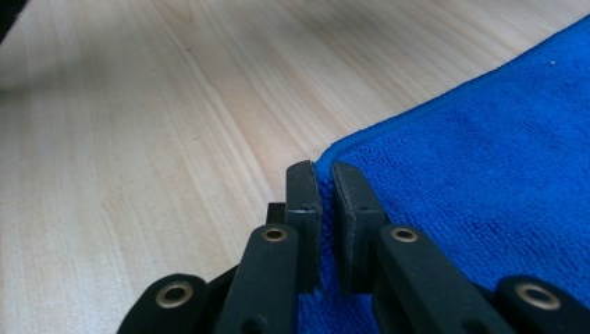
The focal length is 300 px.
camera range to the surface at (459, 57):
158 millimeters
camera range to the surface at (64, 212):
130 millimeters
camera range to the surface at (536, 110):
117 millimeters
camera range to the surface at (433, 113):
121 millimeters
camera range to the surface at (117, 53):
181 millimeters
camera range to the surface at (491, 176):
97 millimeters
